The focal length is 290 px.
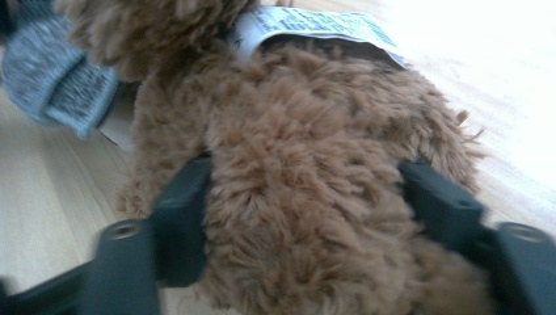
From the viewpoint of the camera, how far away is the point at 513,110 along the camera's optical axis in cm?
22.9

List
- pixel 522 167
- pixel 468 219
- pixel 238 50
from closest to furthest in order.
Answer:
pixel 468 219, pixel 238 50, pixel 522 167

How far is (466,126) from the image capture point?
0.726 feet

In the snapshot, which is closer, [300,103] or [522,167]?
[300,103]

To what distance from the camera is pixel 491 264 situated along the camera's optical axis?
2.53 inches

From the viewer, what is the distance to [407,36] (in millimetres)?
314

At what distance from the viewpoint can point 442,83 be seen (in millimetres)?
257

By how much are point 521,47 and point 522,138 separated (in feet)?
0.45

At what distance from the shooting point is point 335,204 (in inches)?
3.02

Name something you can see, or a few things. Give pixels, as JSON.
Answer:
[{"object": "white label", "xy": [315, 21]}]

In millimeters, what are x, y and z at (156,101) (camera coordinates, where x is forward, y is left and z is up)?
(105, 45, 20)

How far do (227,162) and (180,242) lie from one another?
2.5 centimetres

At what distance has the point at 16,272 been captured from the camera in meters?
0.17

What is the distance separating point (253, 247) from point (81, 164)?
0.21 m

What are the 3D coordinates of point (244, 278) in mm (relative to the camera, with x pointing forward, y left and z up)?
(76, 9, -33)

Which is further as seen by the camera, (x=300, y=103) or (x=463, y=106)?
(x=463, y=106)

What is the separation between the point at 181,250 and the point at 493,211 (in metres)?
0.19

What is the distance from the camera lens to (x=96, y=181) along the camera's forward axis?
0.21 m
